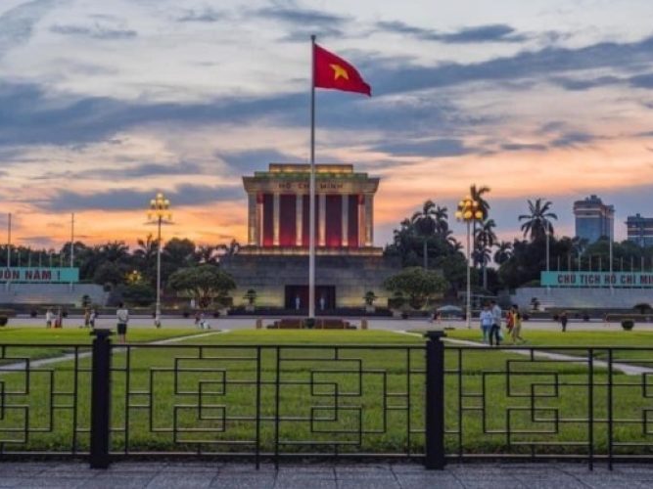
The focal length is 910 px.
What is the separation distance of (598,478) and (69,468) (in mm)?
4866

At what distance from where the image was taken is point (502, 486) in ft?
25.8

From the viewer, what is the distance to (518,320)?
1272 inches

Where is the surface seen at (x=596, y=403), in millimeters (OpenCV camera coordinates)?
(4075, 2400, 13770)

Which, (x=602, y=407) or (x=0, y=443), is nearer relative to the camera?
(x=0, y=443)

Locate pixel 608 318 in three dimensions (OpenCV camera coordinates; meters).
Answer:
(21.02, 5.51, 68.08)

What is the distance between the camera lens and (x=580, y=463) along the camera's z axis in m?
8.98

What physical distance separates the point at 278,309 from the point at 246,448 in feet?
224

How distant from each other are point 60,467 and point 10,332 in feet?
110

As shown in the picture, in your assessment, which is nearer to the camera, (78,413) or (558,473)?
(558,473)

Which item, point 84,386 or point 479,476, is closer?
point 479,476

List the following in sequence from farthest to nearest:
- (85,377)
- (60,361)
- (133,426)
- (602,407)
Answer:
(60,361), (85,377), (602,407), (133,426)

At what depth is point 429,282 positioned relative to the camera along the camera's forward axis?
255 ft

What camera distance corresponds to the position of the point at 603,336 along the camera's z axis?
3862 centimetres

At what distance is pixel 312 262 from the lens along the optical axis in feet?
163

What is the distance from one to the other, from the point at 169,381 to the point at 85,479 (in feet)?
28.7

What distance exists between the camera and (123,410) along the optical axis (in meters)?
12.4

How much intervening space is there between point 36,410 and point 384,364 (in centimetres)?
1015

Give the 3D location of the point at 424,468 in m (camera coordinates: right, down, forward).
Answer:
(0.92, 2.12, 8.60)

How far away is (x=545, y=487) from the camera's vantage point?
7.84m

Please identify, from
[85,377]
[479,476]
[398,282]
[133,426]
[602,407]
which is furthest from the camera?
[398,282]

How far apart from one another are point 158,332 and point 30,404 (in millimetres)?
28787

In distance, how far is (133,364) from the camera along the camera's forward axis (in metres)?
20.8
